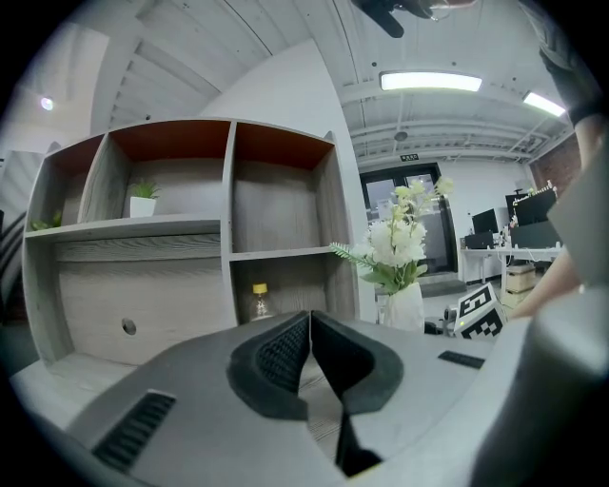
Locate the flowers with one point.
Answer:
[400,237]

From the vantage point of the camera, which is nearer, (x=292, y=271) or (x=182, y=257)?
(x=182, y=257)

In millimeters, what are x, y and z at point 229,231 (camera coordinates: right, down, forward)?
(-134, -19, 233)

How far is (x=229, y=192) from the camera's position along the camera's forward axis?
0.23 m

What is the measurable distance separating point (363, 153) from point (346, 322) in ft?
10.37

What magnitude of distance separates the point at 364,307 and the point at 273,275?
0.40 metres

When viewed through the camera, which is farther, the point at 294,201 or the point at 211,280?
the point at 294,201

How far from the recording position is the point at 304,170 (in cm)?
43.5

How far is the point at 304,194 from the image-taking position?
1.396ft

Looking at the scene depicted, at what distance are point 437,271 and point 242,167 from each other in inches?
137.81

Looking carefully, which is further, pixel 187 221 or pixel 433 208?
pixel 433 208

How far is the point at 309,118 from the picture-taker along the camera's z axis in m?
0.52

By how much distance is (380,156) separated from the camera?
241.4 centimetres

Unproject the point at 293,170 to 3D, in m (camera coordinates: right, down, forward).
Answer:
(-0.041, -0.223, 0.418)

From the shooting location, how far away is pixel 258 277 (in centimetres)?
33.5

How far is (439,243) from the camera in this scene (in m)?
2.29

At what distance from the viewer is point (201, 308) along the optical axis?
0.888 feet

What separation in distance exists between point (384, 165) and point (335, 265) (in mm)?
3141
